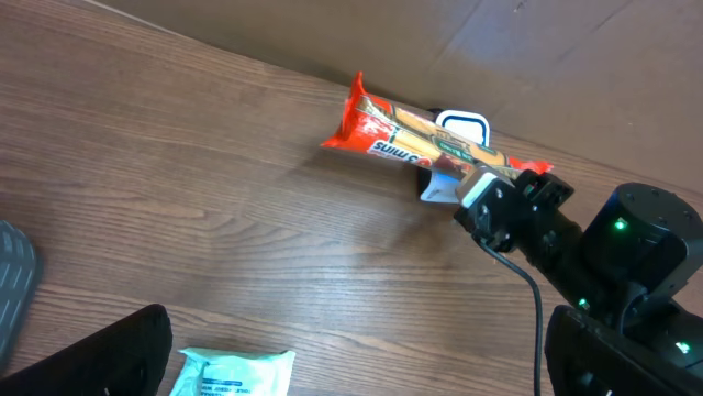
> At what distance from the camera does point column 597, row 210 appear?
The depth is 25.8 in.
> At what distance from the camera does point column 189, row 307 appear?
The depth is 17.2 in.
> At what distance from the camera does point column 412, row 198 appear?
The depth is 22.2 in.
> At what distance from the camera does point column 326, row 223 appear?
The depth is 20.2 in.
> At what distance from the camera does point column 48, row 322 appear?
The depth is 15.6 in.
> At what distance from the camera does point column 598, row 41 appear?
The depth is 17.4 in.
